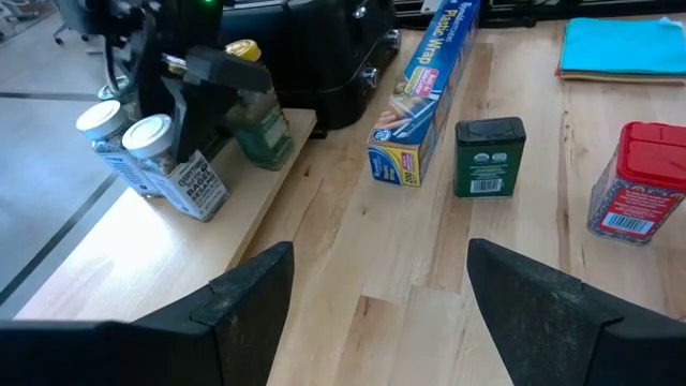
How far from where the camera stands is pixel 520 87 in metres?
0.46

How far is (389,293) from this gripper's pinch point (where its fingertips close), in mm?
224

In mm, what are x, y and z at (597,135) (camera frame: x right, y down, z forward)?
(282, -67, 384)

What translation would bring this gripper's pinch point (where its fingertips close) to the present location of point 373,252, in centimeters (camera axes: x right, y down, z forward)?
(1.8, 3.8, 24.1)

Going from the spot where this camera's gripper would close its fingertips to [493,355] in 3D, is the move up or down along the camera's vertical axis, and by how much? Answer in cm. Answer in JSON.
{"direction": "down", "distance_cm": 10.6}

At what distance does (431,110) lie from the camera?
382 mm

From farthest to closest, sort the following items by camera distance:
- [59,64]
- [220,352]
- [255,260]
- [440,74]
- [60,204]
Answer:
1. [59,64]
2. [60,204]
3. [440,74]
4. [255,260]
5. [220,352]

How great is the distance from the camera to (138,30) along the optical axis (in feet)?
0.93

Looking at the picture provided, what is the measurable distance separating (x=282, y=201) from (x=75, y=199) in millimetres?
2050

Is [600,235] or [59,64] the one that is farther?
[59,64]

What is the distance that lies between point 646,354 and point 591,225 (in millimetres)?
319

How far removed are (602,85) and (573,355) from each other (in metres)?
0.49

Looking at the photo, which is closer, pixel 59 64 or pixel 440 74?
pixel 440 74

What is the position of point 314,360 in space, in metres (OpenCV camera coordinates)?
(-0.026, 0.141, 0.296)

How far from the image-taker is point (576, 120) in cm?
40.5

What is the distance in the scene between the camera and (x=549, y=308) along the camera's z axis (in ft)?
0.23

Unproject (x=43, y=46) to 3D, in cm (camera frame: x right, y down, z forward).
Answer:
(-326.3, -161.1, 371.8)

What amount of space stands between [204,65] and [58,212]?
2.20m

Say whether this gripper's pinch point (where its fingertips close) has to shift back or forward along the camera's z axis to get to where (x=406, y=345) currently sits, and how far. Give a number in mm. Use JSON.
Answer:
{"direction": "forward", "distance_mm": 179}

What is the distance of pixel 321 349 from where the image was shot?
301mm

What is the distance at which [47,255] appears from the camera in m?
1.67

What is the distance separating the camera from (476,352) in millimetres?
274

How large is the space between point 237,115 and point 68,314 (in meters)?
0.25

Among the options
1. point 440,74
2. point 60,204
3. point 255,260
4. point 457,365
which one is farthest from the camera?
point 60,204

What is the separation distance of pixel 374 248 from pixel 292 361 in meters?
0.13

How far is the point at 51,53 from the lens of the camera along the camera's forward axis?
11.630 ft

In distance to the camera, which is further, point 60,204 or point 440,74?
point 60,204
